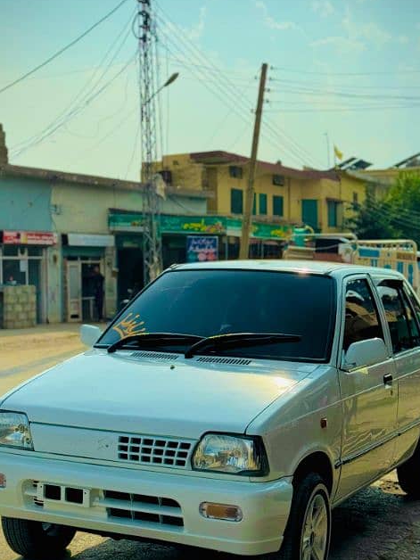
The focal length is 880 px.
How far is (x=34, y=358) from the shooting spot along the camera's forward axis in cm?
1862

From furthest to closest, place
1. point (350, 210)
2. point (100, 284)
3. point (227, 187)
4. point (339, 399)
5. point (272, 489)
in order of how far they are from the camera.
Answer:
1. point (350, 210)
2. point (227, 187)
3. point (100, 284)
4. point (339, 399)
5. point (272, 489)

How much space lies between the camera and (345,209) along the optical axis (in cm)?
5922

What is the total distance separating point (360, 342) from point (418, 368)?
146cm

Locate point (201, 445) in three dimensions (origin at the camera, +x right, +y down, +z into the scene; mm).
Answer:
(-37, 758, 4040)

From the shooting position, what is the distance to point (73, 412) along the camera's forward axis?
431 centimetres

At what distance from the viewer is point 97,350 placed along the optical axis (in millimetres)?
5461

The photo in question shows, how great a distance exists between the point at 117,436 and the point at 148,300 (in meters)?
1.74

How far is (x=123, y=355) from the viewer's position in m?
5.18

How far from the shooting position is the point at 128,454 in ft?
13.5

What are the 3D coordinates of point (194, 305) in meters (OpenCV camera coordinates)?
(-0.10, 0.16, 5.54)

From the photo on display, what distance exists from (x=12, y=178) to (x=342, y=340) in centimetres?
2505

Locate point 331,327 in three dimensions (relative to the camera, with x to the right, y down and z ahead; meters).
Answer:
(0.71, 0.28, 5.14)

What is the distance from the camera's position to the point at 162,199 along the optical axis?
36464 mm

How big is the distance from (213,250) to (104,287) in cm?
426

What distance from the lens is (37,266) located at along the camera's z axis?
2989cm

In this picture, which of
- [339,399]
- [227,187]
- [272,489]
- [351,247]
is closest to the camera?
[272,489]

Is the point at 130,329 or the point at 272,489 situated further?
the point at 130,329

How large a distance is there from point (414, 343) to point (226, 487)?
9.92 ft

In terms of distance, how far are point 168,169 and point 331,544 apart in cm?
4238

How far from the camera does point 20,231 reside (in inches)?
1127

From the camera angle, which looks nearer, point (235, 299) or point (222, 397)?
point (222, 397)
